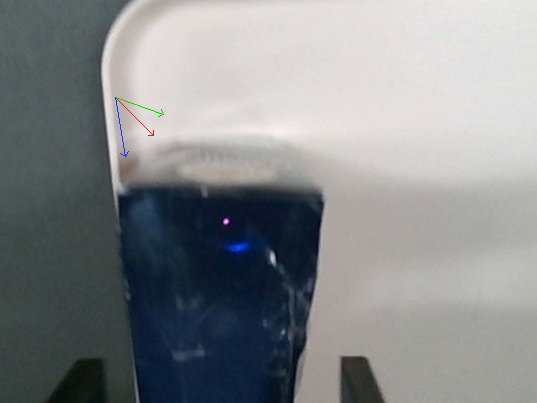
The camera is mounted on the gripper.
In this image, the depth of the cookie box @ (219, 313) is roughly 14.6 cm.
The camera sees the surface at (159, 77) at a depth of 19.0 cm.
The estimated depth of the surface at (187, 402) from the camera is 15.2 cm.
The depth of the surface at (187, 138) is 19.6 cm.
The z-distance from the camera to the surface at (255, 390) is 15.2 cm.
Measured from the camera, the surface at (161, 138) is 19.5 cm away.
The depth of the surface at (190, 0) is 18.5 cm.
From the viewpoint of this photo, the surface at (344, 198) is 20.0 cm away.
